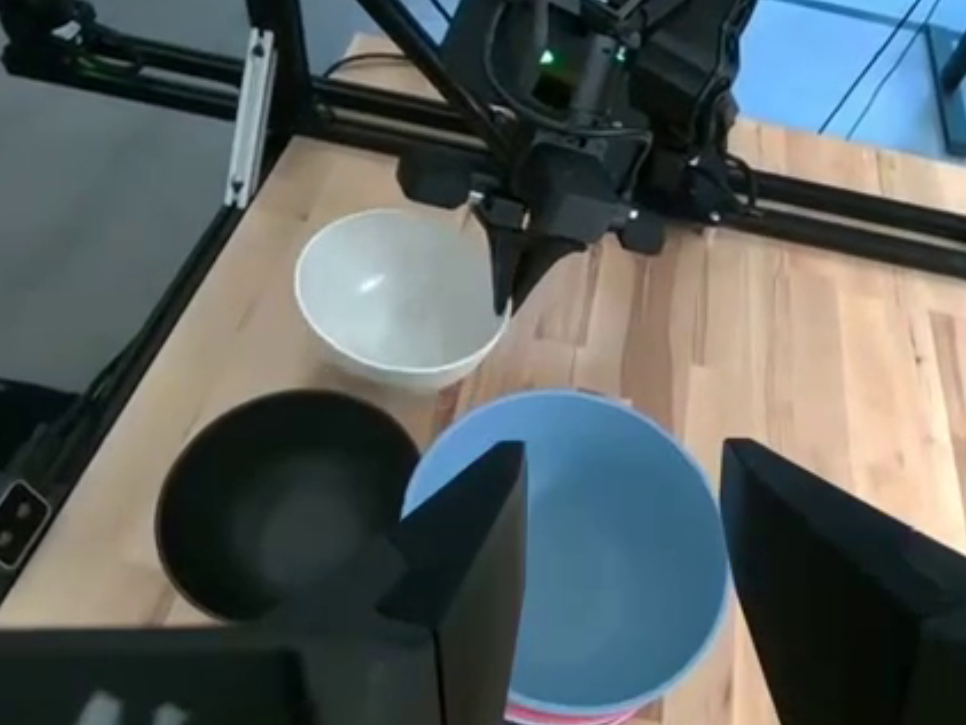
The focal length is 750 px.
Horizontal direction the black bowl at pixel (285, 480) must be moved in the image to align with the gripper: right.
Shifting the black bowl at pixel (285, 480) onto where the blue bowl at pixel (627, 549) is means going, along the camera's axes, 215 mm to the right, 11 mm down and 124 mm back.
